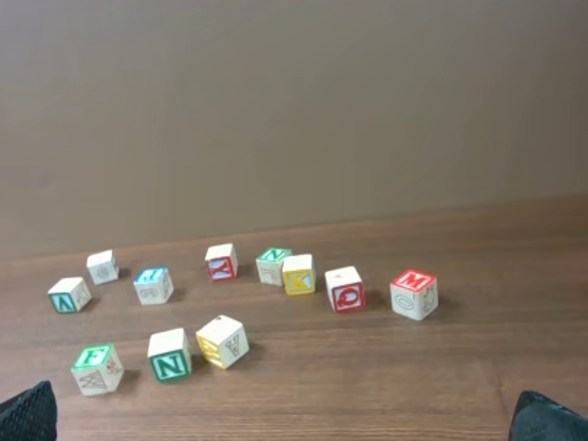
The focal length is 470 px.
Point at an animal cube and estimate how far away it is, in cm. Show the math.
Location: (221, 335)
Opposite edges: (204, 356), (243, 326)
Size in pixels = √((243 - 204)² + (356 - 326)²) = 49 px
Actual size ≈ 4.3 cm
Distance from the camera = focal length × actual size / size in pixels = 470 × 4.3 / 49 = 41.2 cm
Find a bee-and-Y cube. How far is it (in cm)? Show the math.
Location: (70, 294)
Opposite edges: (56, 309), (83, 281)
Size in pixels = √((83 - 56)² + (309 - 281)²) = 39 px
Actual size ≈ 4.4 cm
Distance from the camera = focal length × actual size / size in pixels = 470 × 4.4 / 39 = 53.0 cm
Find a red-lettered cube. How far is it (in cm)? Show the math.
Location: (344, 283)
Opposite edges: (341, 268), (349, 311)
Size in pixels = √((349 - 341)² + (311 - 268)²) = 44 px
Actual size ≈ 4.1 cm
Distance from the camera = focal length × actual size / size in pixels = 470 × 4.1 / 44 = 43.8 cm
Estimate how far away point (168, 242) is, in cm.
68.3
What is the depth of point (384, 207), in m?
0.618
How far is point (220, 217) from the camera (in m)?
0.656
